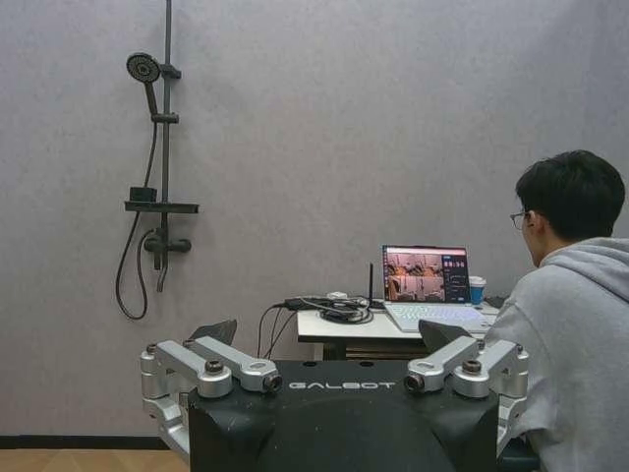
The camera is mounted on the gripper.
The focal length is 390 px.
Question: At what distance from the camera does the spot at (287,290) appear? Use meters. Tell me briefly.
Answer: I'd say 1.71 m.

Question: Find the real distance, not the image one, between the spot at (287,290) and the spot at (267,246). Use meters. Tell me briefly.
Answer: Roughly 0.22 m.

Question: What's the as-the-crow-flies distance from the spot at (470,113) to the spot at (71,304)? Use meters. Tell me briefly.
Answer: That's roughly 1.94 m.

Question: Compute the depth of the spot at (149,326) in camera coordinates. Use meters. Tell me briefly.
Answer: Looks like 1.70 m.

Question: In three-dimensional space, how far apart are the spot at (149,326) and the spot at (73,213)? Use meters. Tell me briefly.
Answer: roughly 0.59 m

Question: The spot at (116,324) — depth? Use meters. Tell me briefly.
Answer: The depth is 1.69 m.

